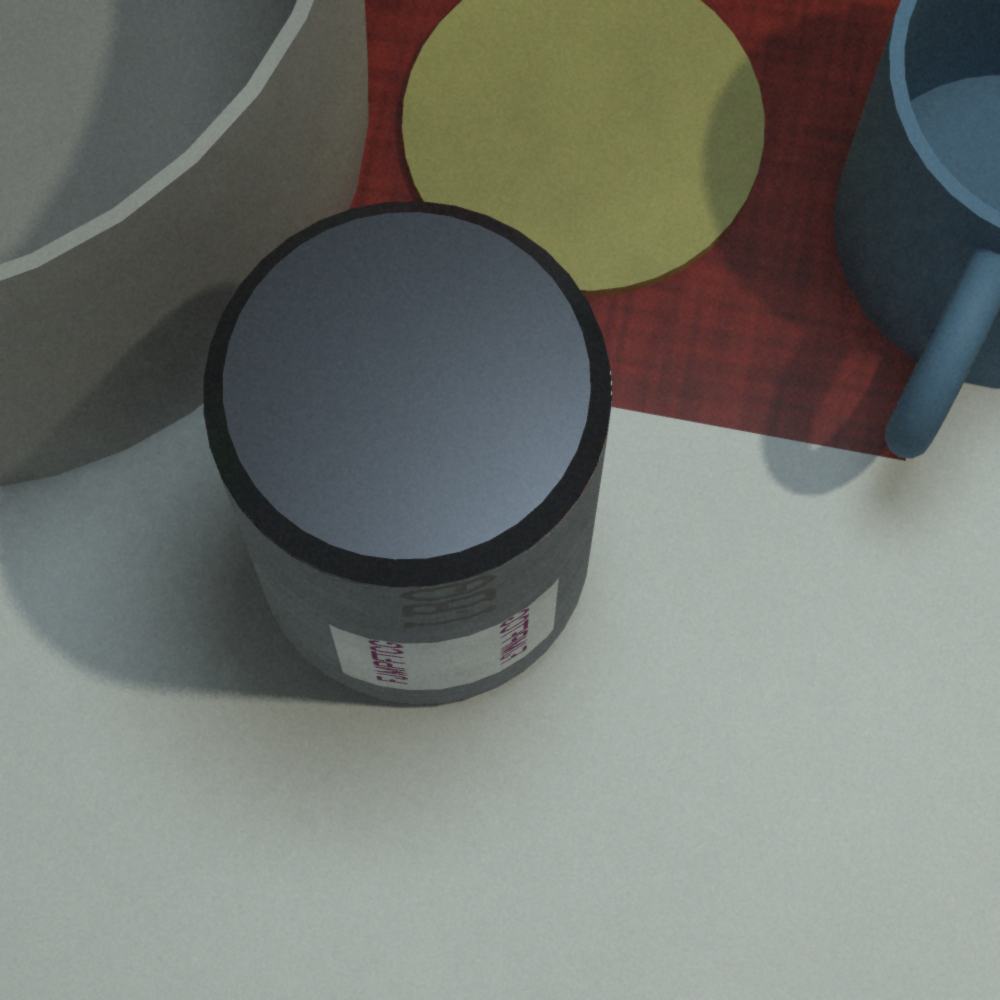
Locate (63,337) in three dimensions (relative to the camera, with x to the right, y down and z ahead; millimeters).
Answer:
(-85, -32, 457)

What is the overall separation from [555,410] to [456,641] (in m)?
0.061

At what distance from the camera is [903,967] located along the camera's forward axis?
50.1 centimetres

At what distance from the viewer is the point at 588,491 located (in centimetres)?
42.8

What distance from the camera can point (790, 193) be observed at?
55.2 centimetres

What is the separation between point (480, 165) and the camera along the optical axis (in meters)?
0.549

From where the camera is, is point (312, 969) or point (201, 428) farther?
point (201, 428)

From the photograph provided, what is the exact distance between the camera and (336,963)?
0.501 metres

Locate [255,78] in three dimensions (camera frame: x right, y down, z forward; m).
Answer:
(-0.045, -0.078, 0.433)

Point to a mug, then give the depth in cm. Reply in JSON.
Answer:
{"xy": [924, 209], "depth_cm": 47.9}

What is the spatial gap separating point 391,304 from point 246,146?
0.046 m

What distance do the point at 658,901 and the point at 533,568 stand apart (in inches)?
4.18

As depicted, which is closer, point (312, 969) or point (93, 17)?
point (312, 969)

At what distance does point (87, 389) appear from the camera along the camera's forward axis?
1.602ft

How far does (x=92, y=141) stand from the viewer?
1.806 feet

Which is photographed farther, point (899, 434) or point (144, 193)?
point (899, 434)

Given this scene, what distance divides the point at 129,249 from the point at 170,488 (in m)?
0.103

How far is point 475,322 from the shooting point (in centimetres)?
42.5
